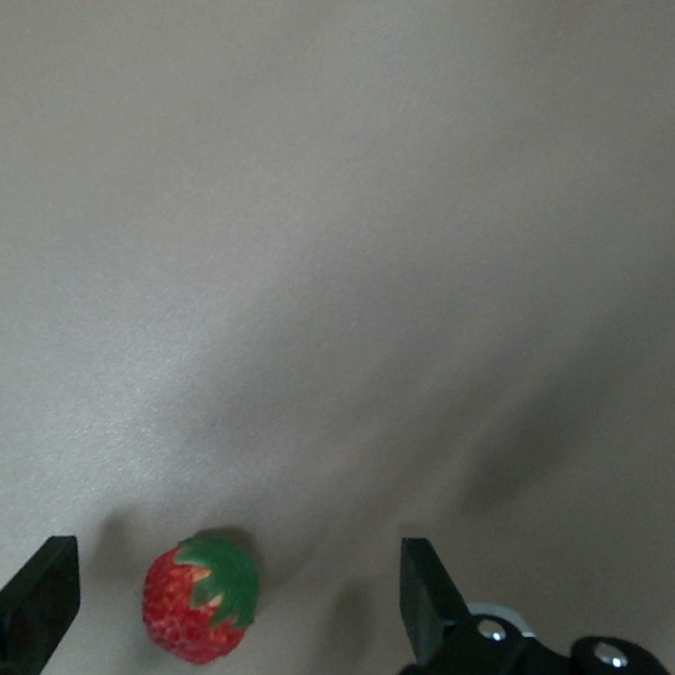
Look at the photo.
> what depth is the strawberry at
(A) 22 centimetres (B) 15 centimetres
B
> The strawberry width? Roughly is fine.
3 centimetres
